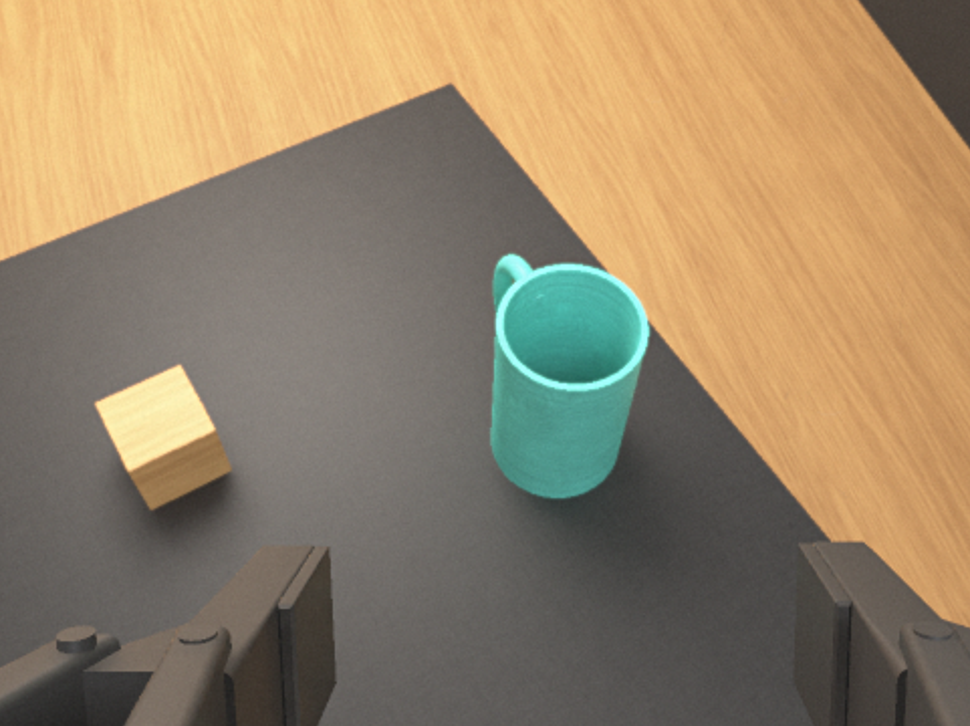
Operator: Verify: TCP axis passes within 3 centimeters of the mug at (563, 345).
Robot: yes
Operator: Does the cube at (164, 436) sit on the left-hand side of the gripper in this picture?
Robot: yes
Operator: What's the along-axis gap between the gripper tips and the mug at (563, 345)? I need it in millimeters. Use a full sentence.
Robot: In the pointing direction, the distance still to close between the jaws and the mug at (563, 345) is 370 millimeters.
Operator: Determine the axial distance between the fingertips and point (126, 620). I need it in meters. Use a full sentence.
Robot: The axial distance from the jaws to point (126, 620) is 0.299 meters.
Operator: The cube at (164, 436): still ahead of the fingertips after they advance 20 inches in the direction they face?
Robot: no
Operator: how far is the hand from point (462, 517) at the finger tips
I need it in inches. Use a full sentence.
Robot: Right now, point (462, 517) is 14.3 inches from the gripper tips.
